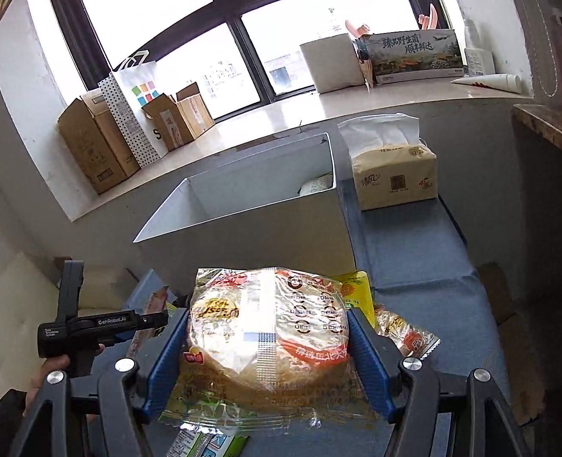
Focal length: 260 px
I'm trying to figure out how much farther back the spot at pixel (237, 61) is than the tissue pack at pixel (394, 176). Any idea (meters)? Round it.
Roughly 0.53 m.
Nearer to camera: the spot at pixel (417, 381), or the spot at pixel (252, 109)?
The spot at pixel (417, 381).
Let me check the distance from the spot at pixel (417, 381) to the tissue pack at pixel (394, 176). Answer in meters. Round it.
Roughly 0.35 m.
depth from camera for the spot at pixel (232, 137)
Answer in meters. Round it.
Roughly 0.62 m.
